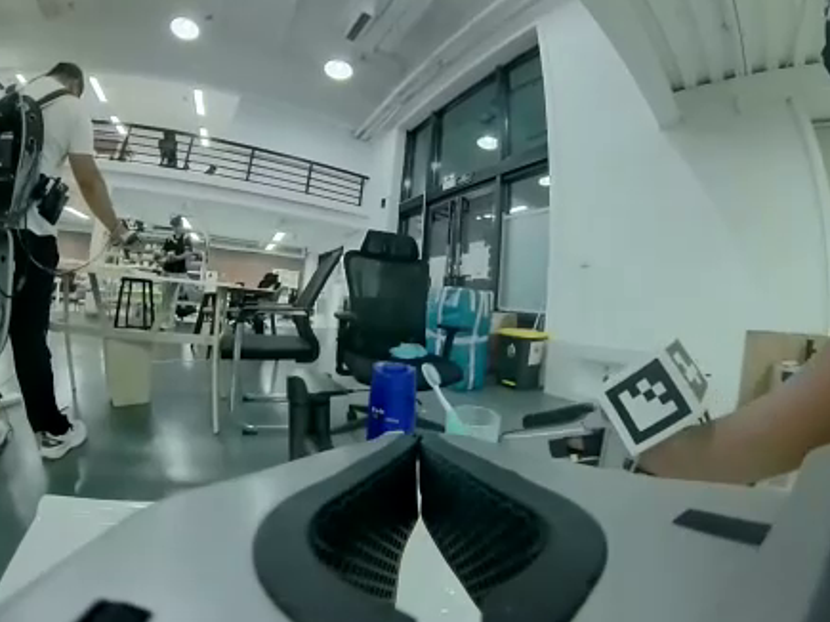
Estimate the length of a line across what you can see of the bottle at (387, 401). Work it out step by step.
Physical span ~ 5.4 cm
Edges: (369, 401), (416, 401)
Apparent span = 416 - 369 = 47 px
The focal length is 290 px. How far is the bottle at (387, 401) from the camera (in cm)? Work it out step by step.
Depth = focal length * physical span / apparent span = 290 * 5.4 / 47 = 33.3 cm
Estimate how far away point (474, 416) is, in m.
0.402
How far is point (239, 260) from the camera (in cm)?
651.0
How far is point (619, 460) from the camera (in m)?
0.194
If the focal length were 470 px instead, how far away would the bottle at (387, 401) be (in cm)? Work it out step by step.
Depth = focal length * physical span / apparent span = 470 * 5.4 / 47 = 54.0 cm
